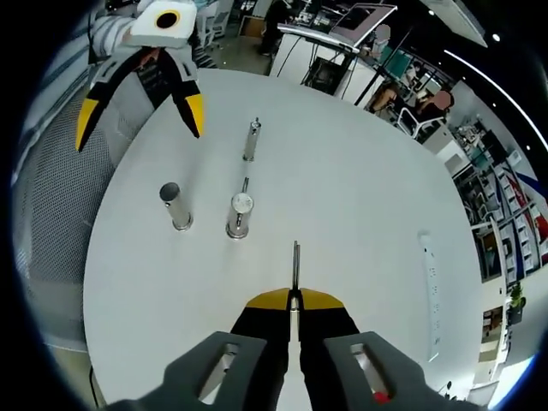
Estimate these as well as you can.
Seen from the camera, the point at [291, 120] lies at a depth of thirty-four centimetres.
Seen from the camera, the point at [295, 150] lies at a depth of twenty-nine centimetres.
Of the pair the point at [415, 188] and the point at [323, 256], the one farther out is the point at [415, 188].
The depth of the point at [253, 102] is thirty-three centimetres.
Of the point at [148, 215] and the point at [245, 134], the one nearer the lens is the point at [148, 215].
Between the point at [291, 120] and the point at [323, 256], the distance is twenty-seven centimetres.
